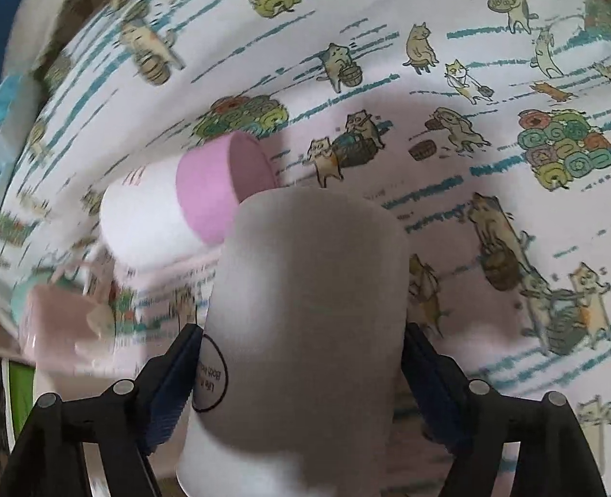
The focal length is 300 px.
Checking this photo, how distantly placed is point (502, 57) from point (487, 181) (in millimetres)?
132

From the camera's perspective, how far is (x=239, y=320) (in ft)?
0.28

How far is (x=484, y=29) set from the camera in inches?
5.81

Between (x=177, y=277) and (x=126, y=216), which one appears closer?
(x=126, y=216)

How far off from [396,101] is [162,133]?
16.5 centimetres

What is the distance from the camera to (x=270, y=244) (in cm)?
9.1

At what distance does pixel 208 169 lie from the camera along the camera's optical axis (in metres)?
0.14

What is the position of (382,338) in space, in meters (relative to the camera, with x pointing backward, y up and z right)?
(-0.089, -0.029, 0.025)

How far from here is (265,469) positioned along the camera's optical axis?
6.7cm

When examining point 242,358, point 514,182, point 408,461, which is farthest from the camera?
point 514,182

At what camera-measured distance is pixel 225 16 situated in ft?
0.40

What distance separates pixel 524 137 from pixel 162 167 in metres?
0.22

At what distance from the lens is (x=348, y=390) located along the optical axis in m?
0.08

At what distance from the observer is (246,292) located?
89 mm

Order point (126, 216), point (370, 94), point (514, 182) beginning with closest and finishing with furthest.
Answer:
point (514, 182), point (126, 216), point (370, 94)

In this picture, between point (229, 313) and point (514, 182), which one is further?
point (514, 182)

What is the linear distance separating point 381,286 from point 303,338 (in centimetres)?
3.0

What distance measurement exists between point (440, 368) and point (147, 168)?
0.601 feet

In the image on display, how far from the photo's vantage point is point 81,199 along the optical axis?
0.21m

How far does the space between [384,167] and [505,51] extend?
0.16 metres

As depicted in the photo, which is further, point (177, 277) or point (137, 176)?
point (177, 277)

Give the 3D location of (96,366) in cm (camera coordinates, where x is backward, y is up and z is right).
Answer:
(-22.3, -11.7, -20.6)

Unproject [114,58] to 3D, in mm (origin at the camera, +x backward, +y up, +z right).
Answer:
(-125, 116, -116)
